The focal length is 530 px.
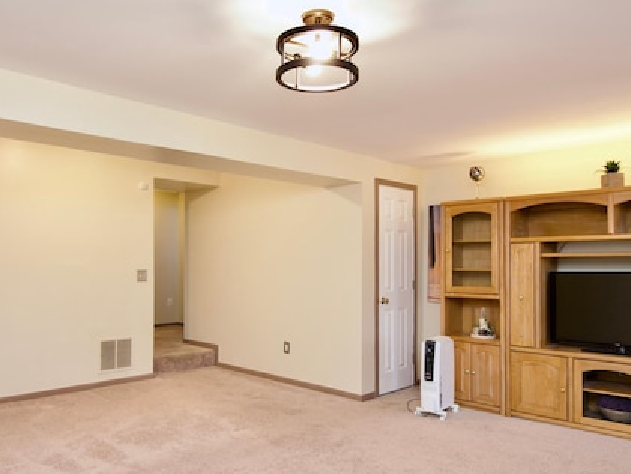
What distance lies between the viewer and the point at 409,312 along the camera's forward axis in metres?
5.89

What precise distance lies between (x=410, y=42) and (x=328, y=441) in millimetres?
2833

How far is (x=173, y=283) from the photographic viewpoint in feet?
29.1

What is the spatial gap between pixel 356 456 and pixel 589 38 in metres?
2.86

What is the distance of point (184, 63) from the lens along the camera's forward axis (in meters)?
2.77

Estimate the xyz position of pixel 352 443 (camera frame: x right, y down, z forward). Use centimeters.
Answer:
(27, 153, 394)

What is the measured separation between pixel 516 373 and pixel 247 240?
3.19 m

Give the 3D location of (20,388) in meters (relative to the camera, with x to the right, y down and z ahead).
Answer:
(-2.77, 1.42, 4.71)

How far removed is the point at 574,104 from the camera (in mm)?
3704

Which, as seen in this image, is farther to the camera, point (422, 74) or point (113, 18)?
point (422, 74)

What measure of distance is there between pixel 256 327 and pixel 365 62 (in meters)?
3.95

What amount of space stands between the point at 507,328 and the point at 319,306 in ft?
5.91

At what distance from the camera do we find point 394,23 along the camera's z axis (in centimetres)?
239

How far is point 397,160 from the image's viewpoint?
5.53m

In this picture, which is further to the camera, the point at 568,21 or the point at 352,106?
the point at 352,106

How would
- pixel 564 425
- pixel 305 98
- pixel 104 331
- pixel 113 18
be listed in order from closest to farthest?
pixel 113 18 < pixel 305 98 < pixel 564 425 < pixel 104 331

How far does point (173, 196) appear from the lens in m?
8.95

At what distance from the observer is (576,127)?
4307 mm

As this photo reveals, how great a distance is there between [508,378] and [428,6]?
360 centimetres

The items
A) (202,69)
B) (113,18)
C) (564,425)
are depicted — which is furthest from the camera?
(564,425)

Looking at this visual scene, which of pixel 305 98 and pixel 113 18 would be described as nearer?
pixel 113 18

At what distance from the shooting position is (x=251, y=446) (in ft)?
12.4

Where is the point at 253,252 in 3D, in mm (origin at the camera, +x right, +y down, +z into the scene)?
(-747, 179, 6195)
